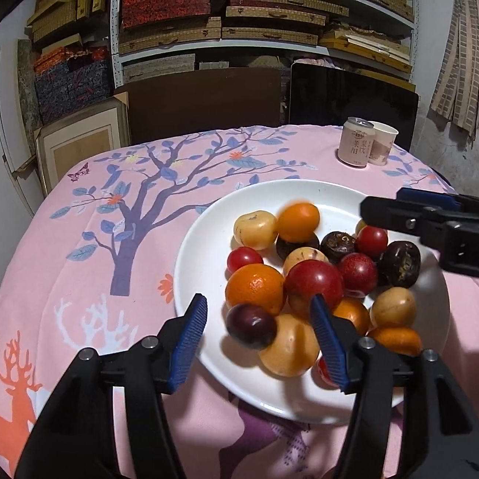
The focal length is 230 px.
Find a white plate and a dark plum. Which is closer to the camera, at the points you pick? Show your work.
White plate: at (202, 243), depth ≈ 20.3 cm
Dark plum: at (251, 326), depth ≈ 11.8 cm
Depths: 11.8 < 20.3
Answer: dark plum
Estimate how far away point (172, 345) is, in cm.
7.6
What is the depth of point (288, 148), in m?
0.427
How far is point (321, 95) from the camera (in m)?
1.022
